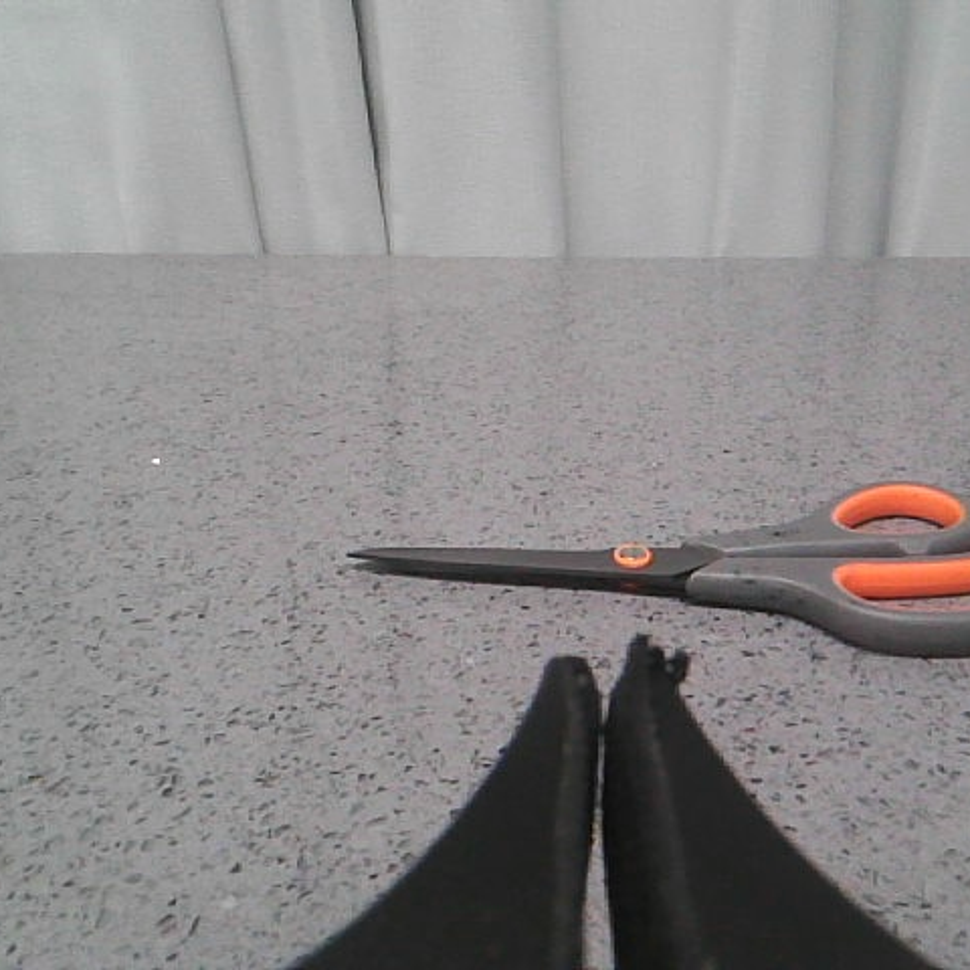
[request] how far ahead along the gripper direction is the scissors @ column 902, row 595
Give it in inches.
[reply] Still 5.9 in.
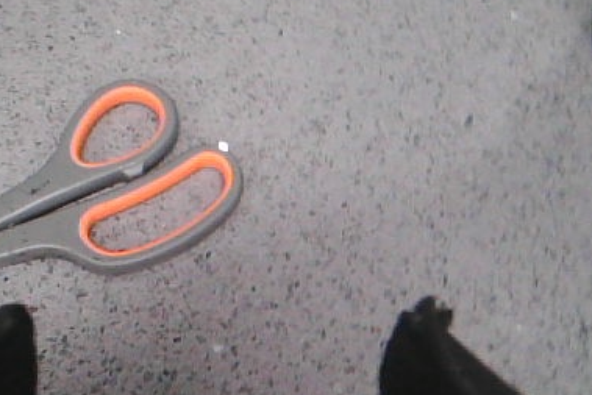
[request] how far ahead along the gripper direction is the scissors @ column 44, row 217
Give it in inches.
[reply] Still 6.7 in.
